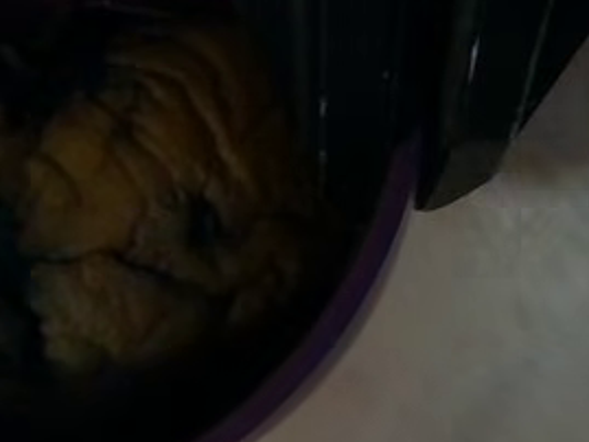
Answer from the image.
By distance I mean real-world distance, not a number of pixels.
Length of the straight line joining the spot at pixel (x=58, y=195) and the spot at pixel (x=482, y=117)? 2.4 inches
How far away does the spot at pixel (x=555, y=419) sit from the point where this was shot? 9.4 inches
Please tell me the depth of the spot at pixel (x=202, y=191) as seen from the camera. 4.6 inches
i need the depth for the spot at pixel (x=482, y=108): 3.0 inches
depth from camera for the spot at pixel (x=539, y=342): 9.4 inches
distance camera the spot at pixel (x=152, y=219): 4.5 inches
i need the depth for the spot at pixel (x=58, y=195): 4.6 inches
